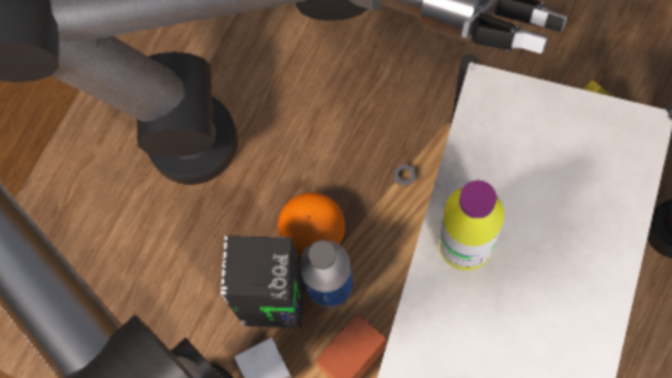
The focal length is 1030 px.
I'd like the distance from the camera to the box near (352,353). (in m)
1.21 m
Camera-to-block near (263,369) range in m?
1.23 m
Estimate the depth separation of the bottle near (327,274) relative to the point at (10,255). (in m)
0.58 m
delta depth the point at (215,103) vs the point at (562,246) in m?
0.36 m
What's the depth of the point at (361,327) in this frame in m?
1.22 m
